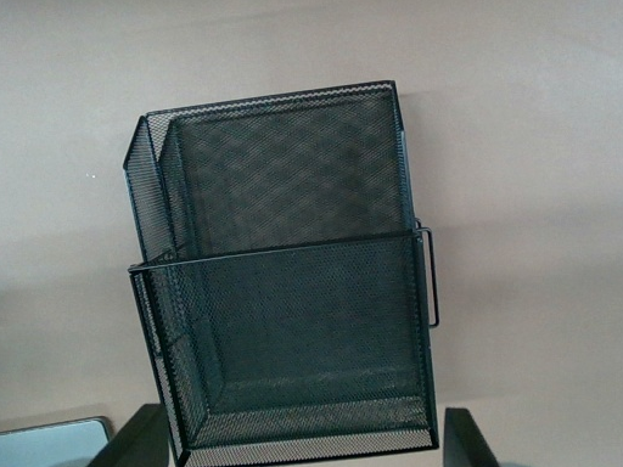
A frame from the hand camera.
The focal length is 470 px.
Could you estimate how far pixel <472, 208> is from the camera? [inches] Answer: 20.4in
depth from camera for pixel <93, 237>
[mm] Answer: 568mm
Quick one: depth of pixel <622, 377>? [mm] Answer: 535mm
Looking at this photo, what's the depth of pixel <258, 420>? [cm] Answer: 49.9cm
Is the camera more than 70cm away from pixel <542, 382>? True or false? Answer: false
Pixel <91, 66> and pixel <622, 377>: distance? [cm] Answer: 71.0cm
